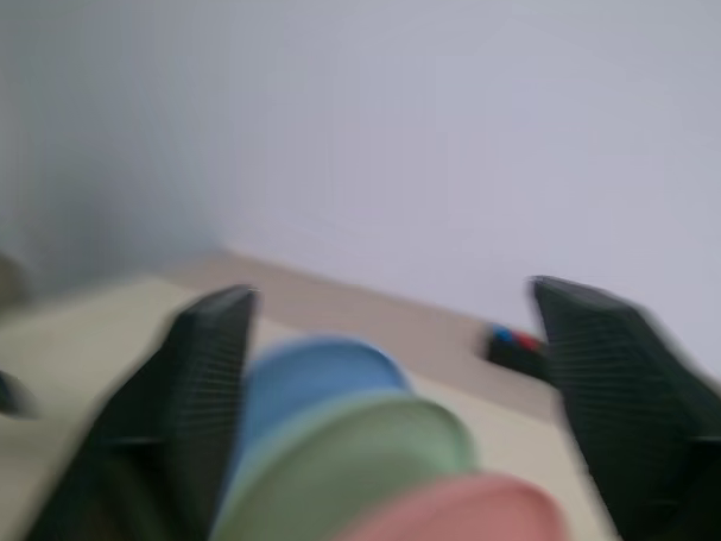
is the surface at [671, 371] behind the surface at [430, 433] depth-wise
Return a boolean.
false
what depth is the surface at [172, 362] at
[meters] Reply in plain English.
From where the picture was taken, the surface at [172, 362] is about 0.066 m away.
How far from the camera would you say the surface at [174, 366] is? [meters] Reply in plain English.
The distance from the camera to the surface at [174, 366] comes out to 0.065 m.
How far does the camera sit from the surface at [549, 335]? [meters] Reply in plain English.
The scene depth at the surface at [549, 335] is 0.091 m.
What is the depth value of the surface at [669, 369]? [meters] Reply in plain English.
The distance from the camera to the surface at [669, 369] is 0.065 m.
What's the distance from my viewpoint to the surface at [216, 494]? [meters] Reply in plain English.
The camera sees the surface at [216, 494] at a depth of 0.074 m.
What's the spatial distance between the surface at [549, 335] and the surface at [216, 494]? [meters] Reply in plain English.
Measured in 3D, the distance from the surface at [549, 335] to the surface at [216, 494] is 0.066 m.
